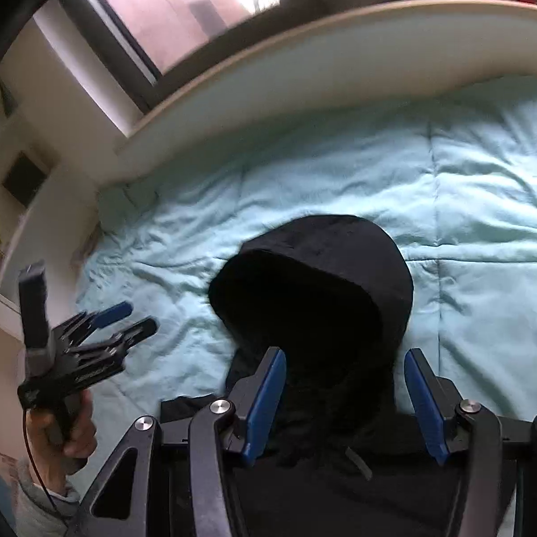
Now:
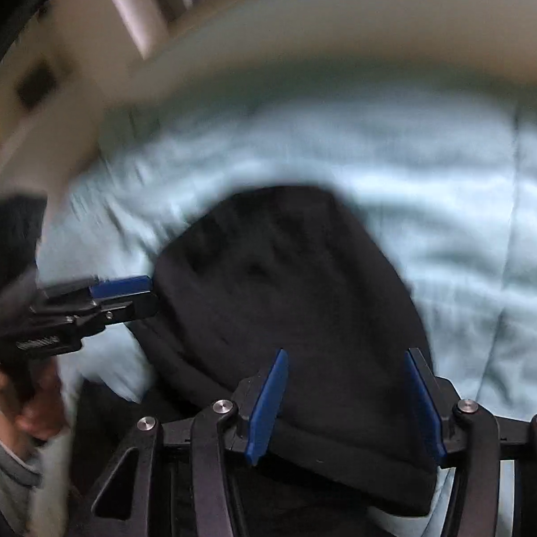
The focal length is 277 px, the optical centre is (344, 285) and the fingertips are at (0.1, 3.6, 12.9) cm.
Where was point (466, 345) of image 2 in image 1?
[423, 283]
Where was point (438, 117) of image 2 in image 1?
[375, 145]
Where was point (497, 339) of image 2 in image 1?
[440, 274]
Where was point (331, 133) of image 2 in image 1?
[309, 179]
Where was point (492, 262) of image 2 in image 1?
[426, 233]
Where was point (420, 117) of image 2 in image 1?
[363, 148]
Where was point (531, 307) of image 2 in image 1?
[455, 250]
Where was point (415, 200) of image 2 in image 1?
[372, 209]
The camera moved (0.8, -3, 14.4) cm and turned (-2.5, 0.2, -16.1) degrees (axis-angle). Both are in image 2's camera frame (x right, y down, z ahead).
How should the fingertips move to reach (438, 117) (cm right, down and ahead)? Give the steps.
Match in image 1: (375, 145)
Lens distortion: too large to triangulate
Depth ≈ 24.5 cm
Right of the camera ≈ 10.2 cm
Down from the camera ≈ -18.0 cm
Offset = (right, down, depth) − fingertips = (10.2, -18.0, 24.5) − (0.1, 3.6, 12.9) = (10.1, -21.6, 11.6) cm
Between the fingers? no
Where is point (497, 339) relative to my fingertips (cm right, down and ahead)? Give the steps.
Match in image 1: (440, 274)
Lens distortion: too large to triangulate
Depth ≈ 16.1 cm
Right of the camera ≈ 10.2 cm
Down from the camera ≈ 3.6 cm
Offset = (right, down, depth) − fingertips = (10.2, 3.6, 16.1) − (0.1, 3.6, 12.9) = (10.1, 0.0, 3.2) cm
Between the fingers? no
